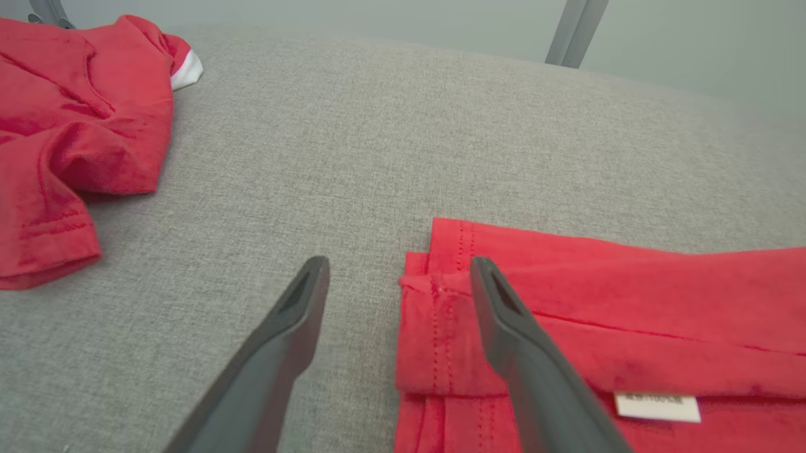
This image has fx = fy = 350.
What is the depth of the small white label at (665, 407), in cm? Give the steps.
True size ≈ 2.7 cm
Endpoints: (616, 404), (698, 409)
Apparent size = sqrt((698 - 616)^2 + (409 - 404)^2) = 82 px
Distance = focal length * true size / apparent size = 350 * 2.7 / 82 = 11.5 cm
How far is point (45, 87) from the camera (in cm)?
17.4
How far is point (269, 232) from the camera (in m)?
0.166
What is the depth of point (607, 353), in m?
0.113
